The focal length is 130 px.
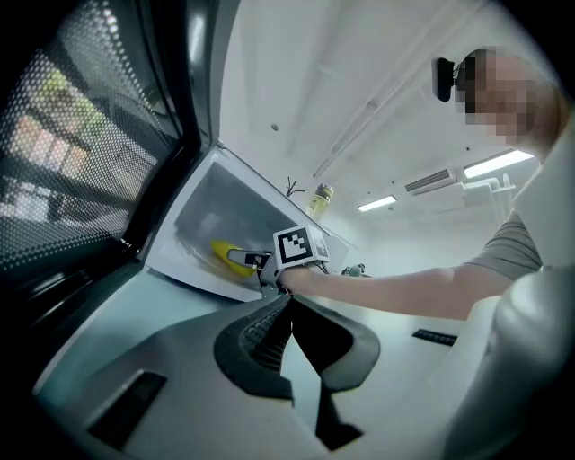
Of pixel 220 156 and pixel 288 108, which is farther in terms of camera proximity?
pixel 288 108

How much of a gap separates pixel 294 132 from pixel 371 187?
255.9 cm

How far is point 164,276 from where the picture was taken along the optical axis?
0.625 feet

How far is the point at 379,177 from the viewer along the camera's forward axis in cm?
284.2

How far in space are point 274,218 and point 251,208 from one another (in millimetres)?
56

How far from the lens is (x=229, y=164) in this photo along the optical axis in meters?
0.21

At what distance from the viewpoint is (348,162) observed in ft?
10.11

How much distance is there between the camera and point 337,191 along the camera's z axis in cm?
435.9

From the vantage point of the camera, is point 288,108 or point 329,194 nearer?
point 329,194

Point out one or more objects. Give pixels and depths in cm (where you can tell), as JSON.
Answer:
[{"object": "corn", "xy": [224, 256]}, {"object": "small bottle", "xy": [317, 199], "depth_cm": 45.1}]

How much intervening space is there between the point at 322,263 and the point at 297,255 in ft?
0.19

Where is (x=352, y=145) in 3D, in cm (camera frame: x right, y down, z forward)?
(134.9, -177.4, 243.1)

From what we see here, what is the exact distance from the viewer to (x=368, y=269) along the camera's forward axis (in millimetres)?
4004

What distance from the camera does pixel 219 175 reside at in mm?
217

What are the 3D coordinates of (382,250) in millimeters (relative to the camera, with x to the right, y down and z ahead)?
(3027, 674, 3851)

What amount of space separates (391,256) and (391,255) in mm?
29

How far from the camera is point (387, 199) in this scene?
2.58m

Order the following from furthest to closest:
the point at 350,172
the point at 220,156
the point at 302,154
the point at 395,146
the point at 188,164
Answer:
1. the point at 302,154
2. the point at 350,172
3. the point at 395,146
4. the point at 220,156
5. the point at 188,164
